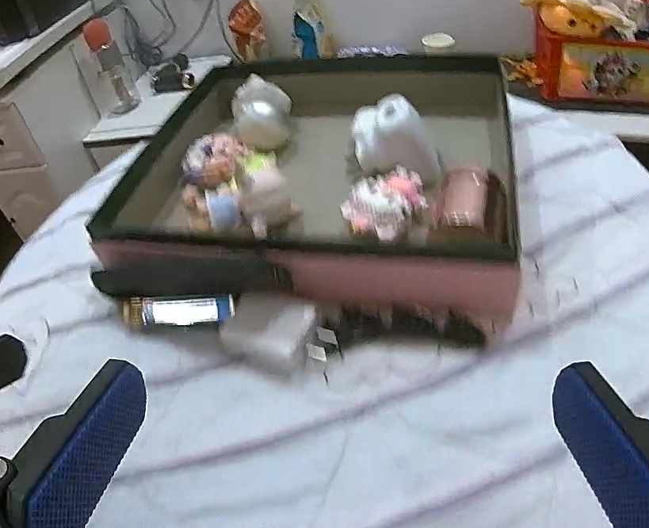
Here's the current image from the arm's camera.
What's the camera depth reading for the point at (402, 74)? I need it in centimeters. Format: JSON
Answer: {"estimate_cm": 40.7}
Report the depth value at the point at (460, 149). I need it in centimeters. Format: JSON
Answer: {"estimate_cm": 37.7}
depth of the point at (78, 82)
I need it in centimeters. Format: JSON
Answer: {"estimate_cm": 107.7}
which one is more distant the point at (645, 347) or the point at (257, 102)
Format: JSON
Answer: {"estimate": "point at (257, 102)"}
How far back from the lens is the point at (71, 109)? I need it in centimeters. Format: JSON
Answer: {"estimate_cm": 107.3}
